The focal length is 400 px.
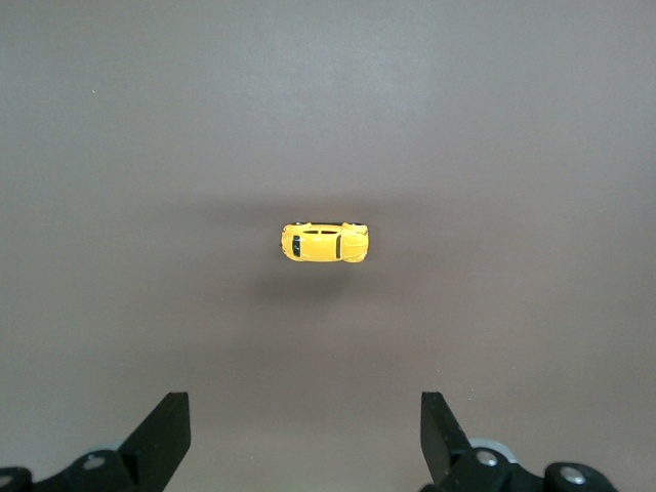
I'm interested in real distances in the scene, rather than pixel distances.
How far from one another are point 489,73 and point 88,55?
1.464 ft

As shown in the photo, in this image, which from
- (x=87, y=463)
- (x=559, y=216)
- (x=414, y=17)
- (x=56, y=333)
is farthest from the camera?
(x=56, y=333)

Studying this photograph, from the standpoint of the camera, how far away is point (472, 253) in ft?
1.658

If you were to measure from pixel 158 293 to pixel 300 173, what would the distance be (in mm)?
243

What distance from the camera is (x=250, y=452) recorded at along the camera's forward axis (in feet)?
1.928

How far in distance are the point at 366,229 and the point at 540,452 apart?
0.448 metres

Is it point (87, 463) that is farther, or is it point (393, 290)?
point (393, 290)

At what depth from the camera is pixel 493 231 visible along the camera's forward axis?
1.632 feet

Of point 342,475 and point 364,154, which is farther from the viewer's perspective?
point 342,475

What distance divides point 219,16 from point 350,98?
16.4 centimetres

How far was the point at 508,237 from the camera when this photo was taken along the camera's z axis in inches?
19.67

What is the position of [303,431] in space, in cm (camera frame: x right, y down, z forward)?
(-4.0, 26.4, 57.8)

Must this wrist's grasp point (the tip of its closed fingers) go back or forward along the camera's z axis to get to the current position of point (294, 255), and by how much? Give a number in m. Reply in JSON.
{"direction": "forward", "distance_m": 0.311}

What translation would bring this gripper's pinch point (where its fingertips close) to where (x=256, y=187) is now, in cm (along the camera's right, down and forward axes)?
(-8.0, -13.9, 31.6)

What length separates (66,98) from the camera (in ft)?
1.463

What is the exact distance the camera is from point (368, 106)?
0.454m

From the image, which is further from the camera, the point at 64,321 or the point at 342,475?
the point at 342,475

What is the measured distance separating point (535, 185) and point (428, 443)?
423 millimetres

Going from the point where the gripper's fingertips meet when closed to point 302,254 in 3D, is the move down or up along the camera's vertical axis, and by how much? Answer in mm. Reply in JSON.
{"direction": "up", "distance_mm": 57}

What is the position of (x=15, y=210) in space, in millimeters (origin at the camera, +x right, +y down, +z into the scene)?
(-385, -49, 481)

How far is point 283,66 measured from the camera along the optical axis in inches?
17.31

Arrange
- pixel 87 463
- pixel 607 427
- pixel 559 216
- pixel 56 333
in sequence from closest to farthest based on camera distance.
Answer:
1. pixel 87 463
2. pixel 559 216
3. pixel 56 333
4. pixel 607 427

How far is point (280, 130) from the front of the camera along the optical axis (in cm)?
46.1

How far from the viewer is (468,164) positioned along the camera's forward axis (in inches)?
18.65

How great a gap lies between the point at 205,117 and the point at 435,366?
43.8cm

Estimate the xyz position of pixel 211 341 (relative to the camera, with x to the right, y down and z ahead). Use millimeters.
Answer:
(-162, 123, 536)

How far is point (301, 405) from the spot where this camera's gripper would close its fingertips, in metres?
0.433
